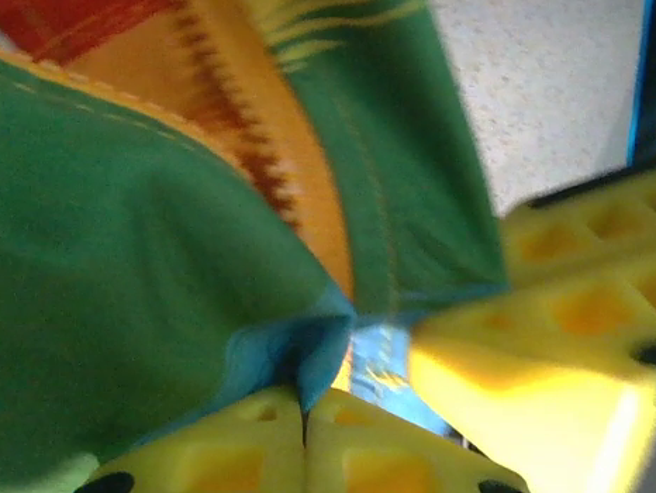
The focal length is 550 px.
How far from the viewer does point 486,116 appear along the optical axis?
0.272 m

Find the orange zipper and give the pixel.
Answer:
(234, 93)

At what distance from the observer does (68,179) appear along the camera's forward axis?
0.280 feet

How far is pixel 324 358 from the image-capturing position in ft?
0.307

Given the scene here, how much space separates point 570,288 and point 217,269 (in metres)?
0.058

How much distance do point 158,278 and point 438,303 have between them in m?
0.052

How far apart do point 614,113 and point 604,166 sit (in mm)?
45

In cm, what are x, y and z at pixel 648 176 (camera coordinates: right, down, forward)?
(6.2, -1.3, 10.8)

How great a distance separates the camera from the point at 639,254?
0.093 meters

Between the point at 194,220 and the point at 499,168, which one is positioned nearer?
the point at 194,220

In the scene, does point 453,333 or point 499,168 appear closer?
point 453,333

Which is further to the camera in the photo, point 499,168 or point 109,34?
point 499,168

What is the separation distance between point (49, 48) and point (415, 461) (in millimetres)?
94

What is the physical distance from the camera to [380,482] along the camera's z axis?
0.076 meters

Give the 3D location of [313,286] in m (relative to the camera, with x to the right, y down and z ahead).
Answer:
(-0.003, 0.007, 0.094)

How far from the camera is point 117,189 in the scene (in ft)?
0.288

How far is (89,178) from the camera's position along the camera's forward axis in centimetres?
8.6

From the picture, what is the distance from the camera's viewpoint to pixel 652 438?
8.0cm
